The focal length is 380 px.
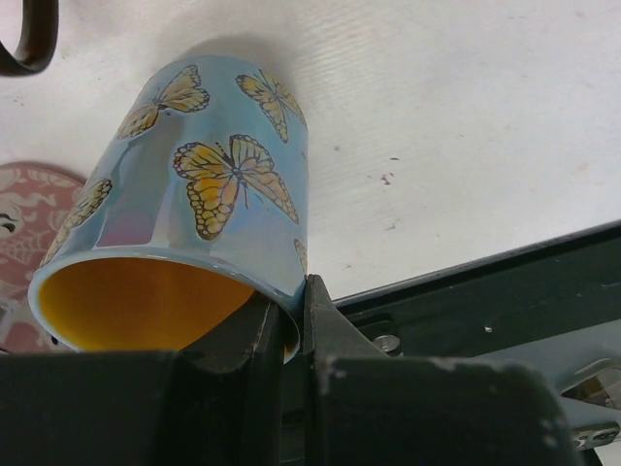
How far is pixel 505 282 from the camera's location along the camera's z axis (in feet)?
1.108

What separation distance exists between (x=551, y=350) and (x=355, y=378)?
0.495m

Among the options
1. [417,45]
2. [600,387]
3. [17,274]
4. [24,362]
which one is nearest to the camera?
[24,362]

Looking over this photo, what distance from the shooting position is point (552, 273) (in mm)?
337

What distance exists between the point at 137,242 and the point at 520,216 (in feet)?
0.930

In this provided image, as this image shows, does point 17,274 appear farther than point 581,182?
No

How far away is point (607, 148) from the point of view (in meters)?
0.253

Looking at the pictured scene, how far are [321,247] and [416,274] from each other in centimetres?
9.0

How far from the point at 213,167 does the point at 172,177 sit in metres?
0.012

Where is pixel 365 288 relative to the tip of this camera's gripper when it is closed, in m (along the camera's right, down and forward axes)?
(0.054, 0.027, 0.179)

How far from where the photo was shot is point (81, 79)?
194mm

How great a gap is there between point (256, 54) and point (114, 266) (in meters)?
0.125

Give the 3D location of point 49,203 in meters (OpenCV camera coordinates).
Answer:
(-0.139, -0.018, 0.204)

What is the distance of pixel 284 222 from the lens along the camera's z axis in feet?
0.399

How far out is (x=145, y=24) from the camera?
18.0 cm

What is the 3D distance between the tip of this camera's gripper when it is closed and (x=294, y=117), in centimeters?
7.1

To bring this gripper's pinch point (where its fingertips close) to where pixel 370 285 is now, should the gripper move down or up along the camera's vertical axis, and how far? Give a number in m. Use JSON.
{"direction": "down", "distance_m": 0.024}

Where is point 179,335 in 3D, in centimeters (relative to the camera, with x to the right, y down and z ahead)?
(-5.1, 3.8, 14.9)

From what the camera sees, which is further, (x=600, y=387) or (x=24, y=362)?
(x=600, y=387)

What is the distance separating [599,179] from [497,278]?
0.109m

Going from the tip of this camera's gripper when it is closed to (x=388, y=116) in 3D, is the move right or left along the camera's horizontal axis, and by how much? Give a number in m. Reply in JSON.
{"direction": "right", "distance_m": 0.052}

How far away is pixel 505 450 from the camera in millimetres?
28

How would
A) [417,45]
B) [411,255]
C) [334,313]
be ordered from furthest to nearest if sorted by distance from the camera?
[411,255]
[417,45]
[334,313]

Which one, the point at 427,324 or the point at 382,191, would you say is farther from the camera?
the point at 427,324

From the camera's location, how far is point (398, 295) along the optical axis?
33.8 centimetres

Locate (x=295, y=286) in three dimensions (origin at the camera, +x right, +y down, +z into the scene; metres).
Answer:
(-0.004, 0.015, 0.115)

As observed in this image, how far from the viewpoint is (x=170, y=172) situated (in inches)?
4.20
